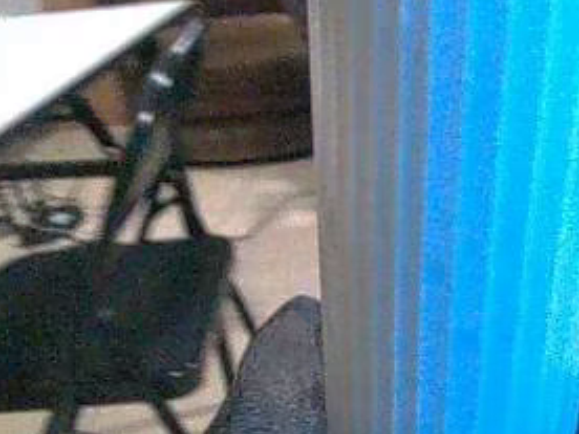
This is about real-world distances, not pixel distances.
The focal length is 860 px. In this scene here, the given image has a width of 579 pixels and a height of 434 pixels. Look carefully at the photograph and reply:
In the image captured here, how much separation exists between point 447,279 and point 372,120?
0.040 feet

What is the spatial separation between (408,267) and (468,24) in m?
0.017

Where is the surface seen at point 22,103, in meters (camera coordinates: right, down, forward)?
(-0.273, -0.115, 0.908)

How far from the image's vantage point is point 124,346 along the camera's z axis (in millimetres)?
1005

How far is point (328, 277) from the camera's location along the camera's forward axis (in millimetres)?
65

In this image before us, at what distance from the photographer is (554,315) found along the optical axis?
0.061 m

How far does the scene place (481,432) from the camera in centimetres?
6.1

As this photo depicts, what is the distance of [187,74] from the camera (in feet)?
3.333

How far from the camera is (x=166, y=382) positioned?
3.114 feet

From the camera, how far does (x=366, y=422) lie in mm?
65

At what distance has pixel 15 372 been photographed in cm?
99.5

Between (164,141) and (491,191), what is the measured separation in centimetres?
94.0

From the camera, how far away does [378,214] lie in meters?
0.059

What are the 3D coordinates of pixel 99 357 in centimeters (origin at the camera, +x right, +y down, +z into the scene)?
(-21.6, 16.3, 98.9)

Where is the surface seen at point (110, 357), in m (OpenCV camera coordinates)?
(-0.204, 0.162, 0.985)
